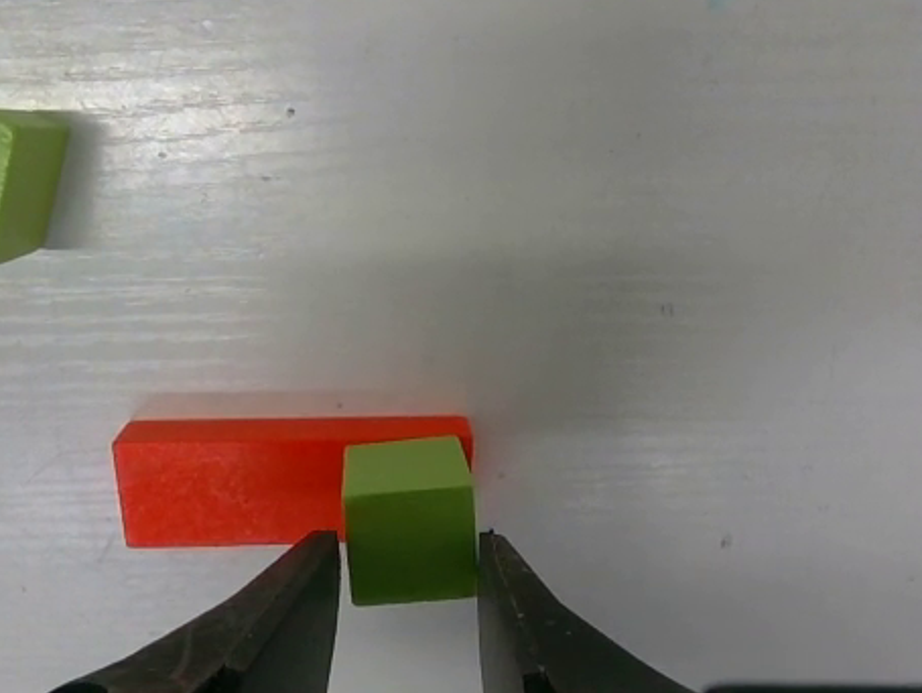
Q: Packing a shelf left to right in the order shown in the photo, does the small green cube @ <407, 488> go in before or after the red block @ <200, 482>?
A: after
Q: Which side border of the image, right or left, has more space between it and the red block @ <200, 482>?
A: right
